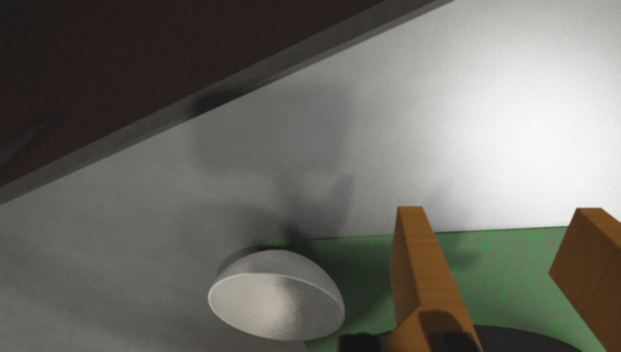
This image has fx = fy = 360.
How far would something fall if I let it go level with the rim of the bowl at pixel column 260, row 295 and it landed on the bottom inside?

about 0.028 m

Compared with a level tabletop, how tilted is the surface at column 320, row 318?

about 64 deg

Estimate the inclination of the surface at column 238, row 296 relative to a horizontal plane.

about 54 deg

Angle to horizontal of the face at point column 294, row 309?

about 50 deg

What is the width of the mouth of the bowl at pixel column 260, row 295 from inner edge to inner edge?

about 0.081 m

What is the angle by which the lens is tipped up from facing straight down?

about 43 deg

